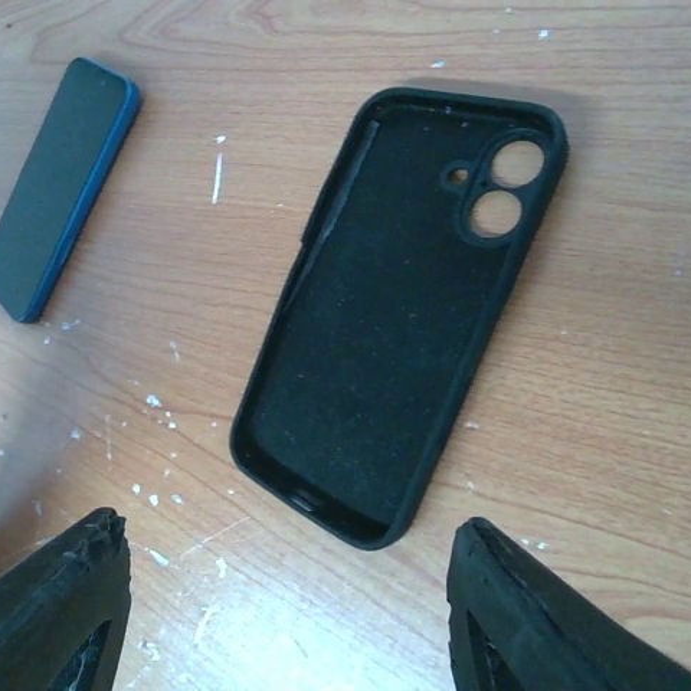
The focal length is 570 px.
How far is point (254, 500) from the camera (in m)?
0.22
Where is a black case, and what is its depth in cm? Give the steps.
Position in the image: (392, 301)
Endpoints: (301, 510), (477, 97)
Apparent size = √((477 - 301)² + (510 - 97)²) = 449 px
True size ≈ 15.2 cm
Depth = focal length · true size / apparent size = 570 · 15.2 / 449 = 19.3 cm
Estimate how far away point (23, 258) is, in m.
0.32
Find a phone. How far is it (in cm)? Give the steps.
Position in the image: (94, 107)
Endpoints: (1, 302), (111, 71)
Apparent size = √((111 - 1)² + (302 - 71)²) = 256 px
True size ≈ 14.4 cm
Depth = focal length · true size / apparent size = 570 · 14.4 / 256 = 32.1 cm
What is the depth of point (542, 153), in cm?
17.7
